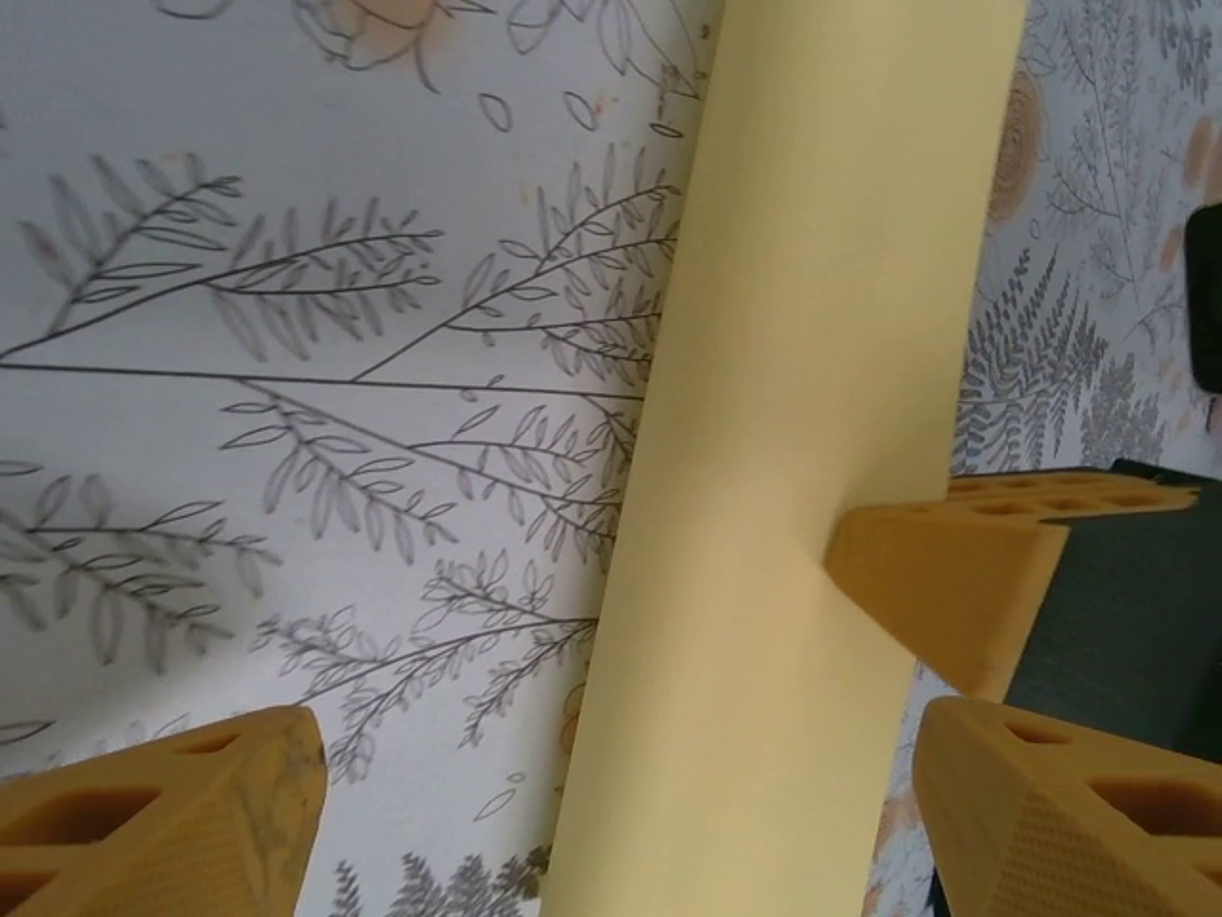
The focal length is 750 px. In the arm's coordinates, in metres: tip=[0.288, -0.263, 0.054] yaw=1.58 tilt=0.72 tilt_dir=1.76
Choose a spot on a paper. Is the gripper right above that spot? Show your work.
Paper: pixel (745, 692)
Spot straight below the gripper: (441, 605)
Gap right in the image ~ 0.049 m
Gap up in the image ~ -0.028 m
Image right, in the arm's axes = (cos(yaw), sin(yaw)) = (cos(1.58), sin(1.58)) = (-0.009, 1.000)
Image up, in the arm's axes = (-sin(yaw), cos(yaw)) = (-1.000, -0.009)
Move = gap right * image right + gap up * image up = 0.049 * (-0.009, 1.000) + (-0.028) * (-1.000, -0.009) = (0.028, 0.049) m
Goal = tip + move = (0.288, -0.263) + (0.028, 0.049) = (0.316, -0.214) m
Distance to move = sqrt(0.028**2 + 0.049**2) = 0.056 m
Lined up (within 0.02 m)? 0.056 >= 0.02, so no
